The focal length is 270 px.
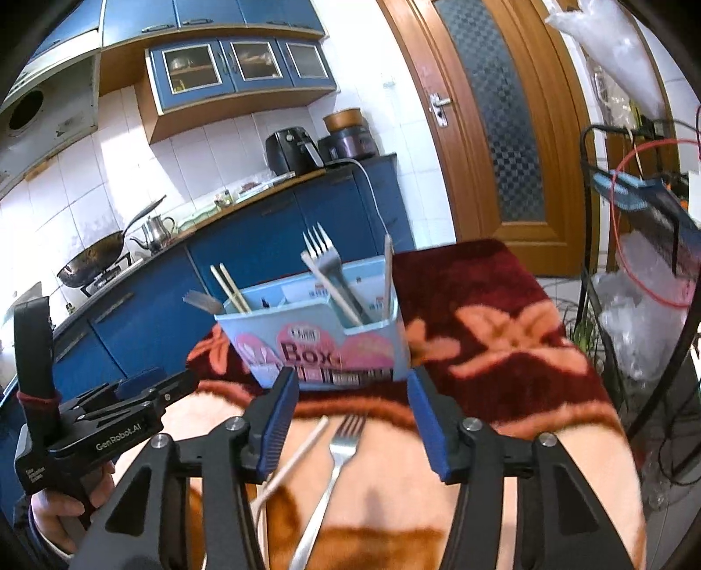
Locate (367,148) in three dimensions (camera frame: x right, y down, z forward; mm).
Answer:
(95, -768, 1368)

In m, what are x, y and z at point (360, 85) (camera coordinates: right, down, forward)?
(0.060, -1.199, 1.290)

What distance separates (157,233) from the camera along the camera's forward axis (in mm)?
930

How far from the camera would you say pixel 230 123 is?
3.932ft

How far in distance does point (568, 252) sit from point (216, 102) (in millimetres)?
1843

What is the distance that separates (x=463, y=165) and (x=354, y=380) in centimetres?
128.1

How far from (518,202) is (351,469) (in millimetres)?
1384

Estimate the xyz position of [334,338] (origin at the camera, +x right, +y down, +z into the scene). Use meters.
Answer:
(-0.015, 0.047, 0.236)

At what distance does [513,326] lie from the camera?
25.8cm

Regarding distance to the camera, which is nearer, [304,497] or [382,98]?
[304,497]

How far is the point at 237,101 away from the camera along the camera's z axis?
38.80 inches

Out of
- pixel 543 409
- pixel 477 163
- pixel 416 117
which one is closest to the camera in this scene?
pixel 543 409

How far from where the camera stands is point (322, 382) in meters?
0.267

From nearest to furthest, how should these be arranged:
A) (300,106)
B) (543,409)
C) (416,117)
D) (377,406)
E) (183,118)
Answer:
(543,409)
(377,406)
(183,118)
(416,117)
(300,106)

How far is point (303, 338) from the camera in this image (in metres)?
0.242

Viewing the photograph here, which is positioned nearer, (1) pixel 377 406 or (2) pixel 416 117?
(1) pixel 377 406

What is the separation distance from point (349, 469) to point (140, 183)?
137.0 cm

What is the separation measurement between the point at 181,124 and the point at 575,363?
1497 mm

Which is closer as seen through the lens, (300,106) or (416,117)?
(416,117)

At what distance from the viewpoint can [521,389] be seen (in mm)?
183

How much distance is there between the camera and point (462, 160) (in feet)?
3.816

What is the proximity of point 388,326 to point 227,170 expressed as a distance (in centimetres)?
137.8

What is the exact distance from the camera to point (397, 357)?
24.5 centimetres
